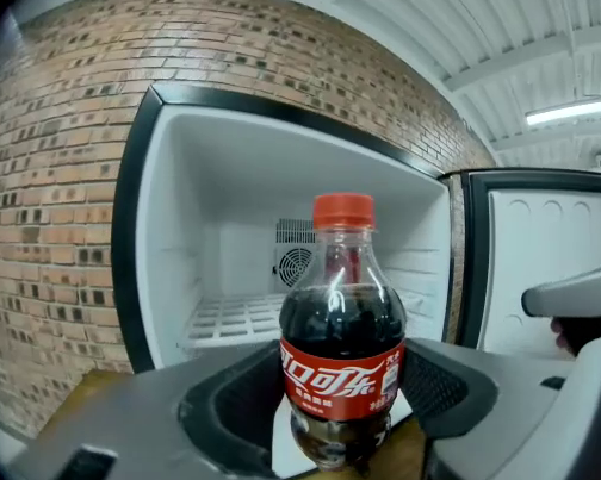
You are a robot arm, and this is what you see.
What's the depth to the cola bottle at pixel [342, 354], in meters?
The depth is 0.051 meters.

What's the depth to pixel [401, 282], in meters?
The depth is 0.311 meters.

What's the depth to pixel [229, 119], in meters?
The depth is 0.131 meters.

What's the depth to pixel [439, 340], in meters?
The depth is 0.225 meters.

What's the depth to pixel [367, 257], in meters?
The depth is 0.068 meters.

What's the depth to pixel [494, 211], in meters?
The depth is 0.166 meters.

